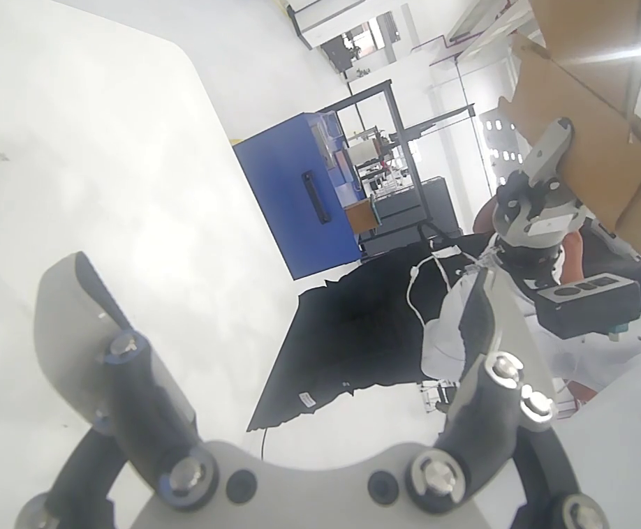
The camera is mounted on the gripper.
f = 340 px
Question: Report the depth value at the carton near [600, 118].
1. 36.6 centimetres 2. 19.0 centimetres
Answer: 2. 19.0 centimetres

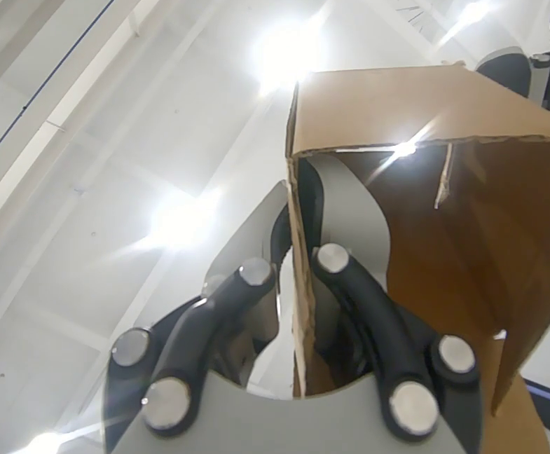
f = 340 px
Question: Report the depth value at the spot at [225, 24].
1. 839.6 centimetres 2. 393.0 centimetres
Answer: 2. 393.0 centimetres

